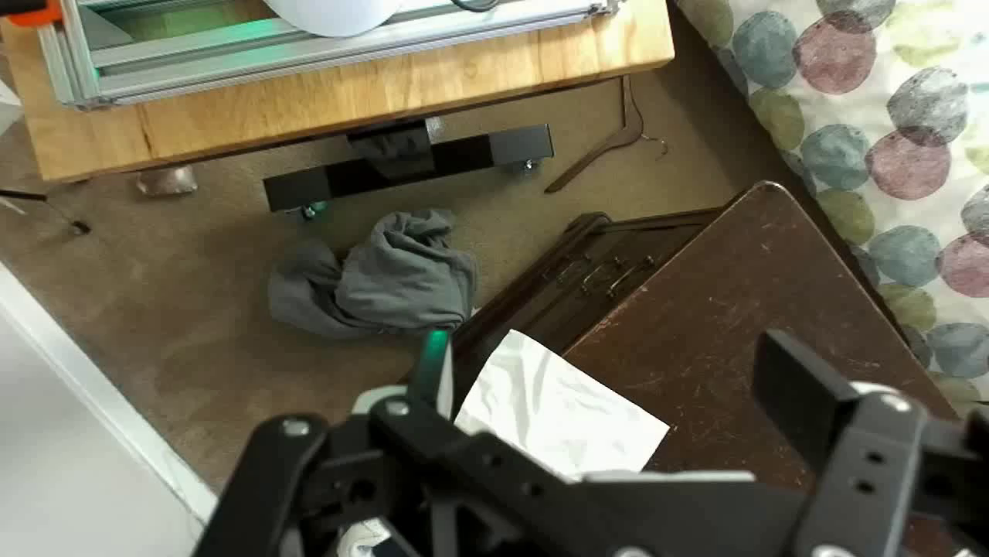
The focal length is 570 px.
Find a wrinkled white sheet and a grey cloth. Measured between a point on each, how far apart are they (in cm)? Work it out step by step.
Wrinkled white sheet: pixel (560, 406), depth ≈ 58.8 cm
Grey cloth: pixel (395, 278), depth ≈ 121.0 cm
Difference in the image plane ≈ 31.6 cm
Depth difference = 121.0 - 58.8 = 62.2 cm
Straight-line distance = √(difference in the image plane² + depth difference²) = √(31.6² + 62.2²) = 69.8 cm
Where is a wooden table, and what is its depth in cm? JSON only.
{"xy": [387, 86], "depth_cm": 59.1}
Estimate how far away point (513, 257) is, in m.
1.34
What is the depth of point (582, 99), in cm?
133.6
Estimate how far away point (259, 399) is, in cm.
135.3
